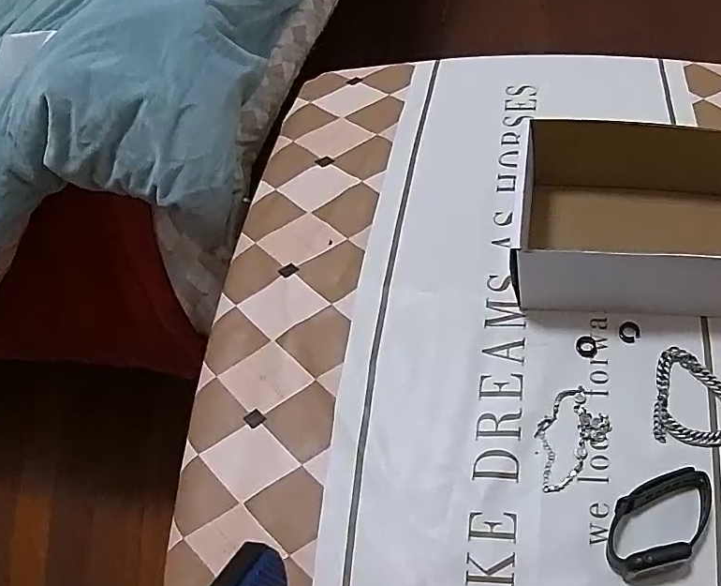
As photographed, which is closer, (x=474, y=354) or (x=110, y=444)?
(x=474, y=354)

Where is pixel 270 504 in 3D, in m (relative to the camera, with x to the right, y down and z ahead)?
(-0.065, 0.136, 0.362)

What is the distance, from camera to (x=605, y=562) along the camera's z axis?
0.281 metres

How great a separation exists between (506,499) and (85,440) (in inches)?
37.34

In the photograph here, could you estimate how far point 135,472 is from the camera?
0.942 metres

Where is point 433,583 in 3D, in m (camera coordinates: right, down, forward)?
(0.036, 0.169, 0.305)

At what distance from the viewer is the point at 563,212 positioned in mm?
417

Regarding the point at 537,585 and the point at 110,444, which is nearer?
the point at 537,585

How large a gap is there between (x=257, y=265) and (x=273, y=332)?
69 millimetres

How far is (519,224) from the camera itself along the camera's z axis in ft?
1.102

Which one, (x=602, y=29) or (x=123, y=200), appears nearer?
(x=123, y=200)

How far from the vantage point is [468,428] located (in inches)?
13.76

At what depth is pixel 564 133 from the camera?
0.389 m

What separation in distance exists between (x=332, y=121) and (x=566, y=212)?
0.830 feet

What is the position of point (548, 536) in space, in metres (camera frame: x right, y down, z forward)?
(0.105, 0.141, 0.299)

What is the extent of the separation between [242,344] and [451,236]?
0.586 ft

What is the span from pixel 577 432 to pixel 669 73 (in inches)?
15.11

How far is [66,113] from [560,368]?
1.570ft

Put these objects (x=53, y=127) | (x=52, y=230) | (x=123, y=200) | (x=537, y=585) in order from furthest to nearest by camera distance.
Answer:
(x=52, y=230) → (x=123, y=200) → (x=53, y=127) → (x=537, y=585)

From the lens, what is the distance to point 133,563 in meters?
0.856

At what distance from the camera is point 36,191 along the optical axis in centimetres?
52.1

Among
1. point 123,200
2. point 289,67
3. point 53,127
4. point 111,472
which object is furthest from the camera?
point 111,472

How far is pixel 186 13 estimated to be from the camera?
0.514 metres
